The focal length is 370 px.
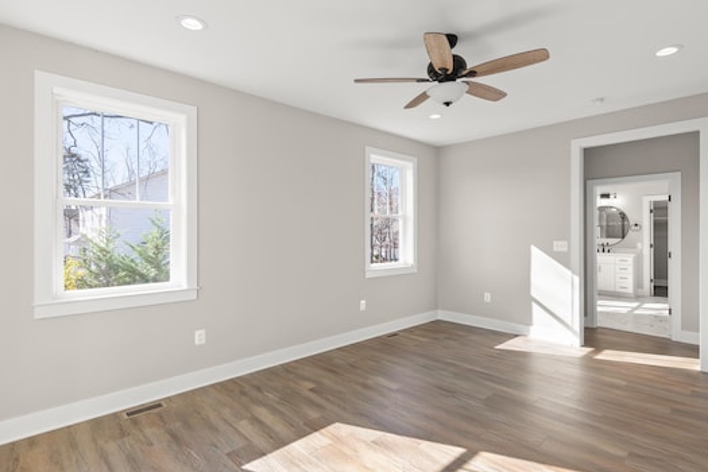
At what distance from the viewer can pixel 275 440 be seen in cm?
247

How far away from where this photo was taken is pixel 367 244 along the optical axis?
478 centimetres

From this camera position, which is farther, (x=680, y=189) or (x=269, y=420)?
(x=680, y=189)

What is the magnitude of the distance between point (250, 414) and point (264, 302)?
1.18 meters

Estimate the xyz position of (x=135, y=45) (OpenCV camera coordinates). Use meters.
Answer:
(-1.58, -1.39, 2.76)

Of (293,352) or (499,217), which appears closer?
(293,352)

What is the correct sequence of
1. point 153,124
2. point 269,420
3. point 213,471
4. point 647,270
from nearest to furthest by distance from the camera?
point 213,471 < point 269,420 < point 153,124 < point 647,270

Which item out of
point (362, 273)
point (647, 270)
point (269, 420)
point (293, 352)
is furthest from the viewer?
point (647, 270)

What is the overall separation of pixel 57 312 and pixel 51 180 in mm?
921

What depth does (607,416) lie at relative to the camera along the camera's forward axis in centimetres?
269

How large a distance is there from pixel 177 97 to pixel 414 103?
203 cm

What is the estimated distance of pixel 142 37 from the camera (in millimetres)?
2646

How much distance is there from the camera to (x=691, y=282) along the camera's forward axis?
4411 millimetres

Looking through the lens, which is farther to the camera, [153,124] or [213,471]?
[153,124]

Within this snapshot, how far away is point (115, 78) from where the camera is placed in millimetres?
2920

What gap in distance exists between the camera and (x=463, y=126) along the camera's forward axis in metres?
4.67

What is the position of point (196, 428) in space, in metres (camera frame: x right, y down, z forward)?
(-1.09, 1.33, 2.64)

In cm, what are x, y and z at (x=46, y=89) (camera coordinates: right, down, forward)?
(-212, -101, 264)

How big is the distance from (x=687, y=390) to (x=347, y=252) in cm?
348

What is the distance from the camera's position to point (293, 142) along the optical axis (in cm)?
401

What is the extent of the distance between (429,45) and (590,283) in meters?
4.76

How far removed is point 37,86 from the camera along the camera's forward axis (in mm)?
2609

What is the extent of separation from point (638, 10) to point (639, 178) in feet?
10.7
